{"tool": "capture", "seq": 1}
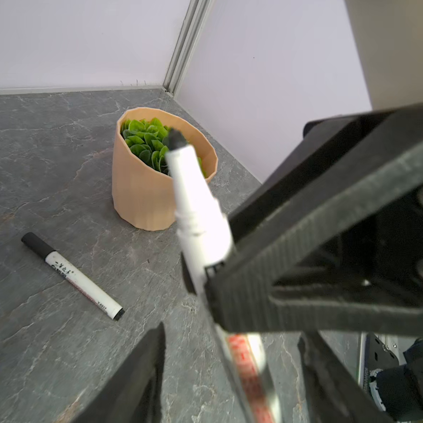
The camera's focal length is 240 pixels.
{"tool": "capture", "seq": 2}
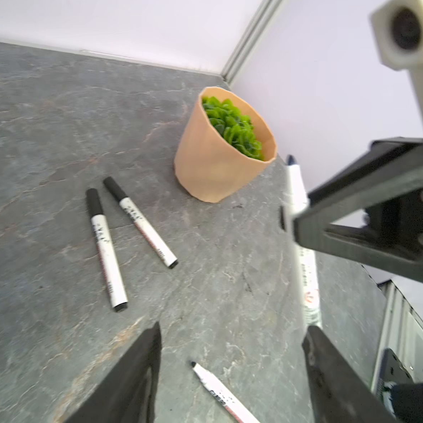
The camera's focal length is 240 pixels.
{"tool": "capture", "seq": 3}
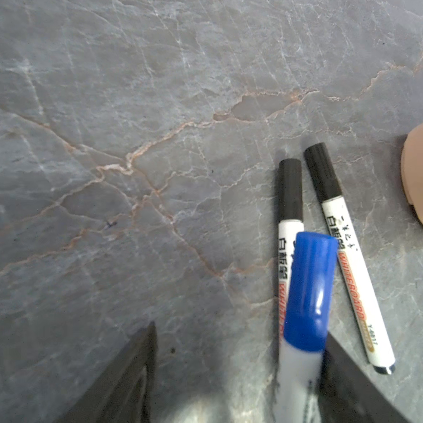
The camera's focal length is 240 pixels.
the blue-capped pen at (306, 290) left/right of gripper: right
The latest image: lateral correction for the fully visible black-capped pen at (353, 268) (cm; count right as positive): 8
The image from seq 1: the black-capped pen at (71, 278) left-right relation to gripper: left
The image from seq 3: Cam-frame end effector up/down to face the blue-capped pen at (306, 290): up
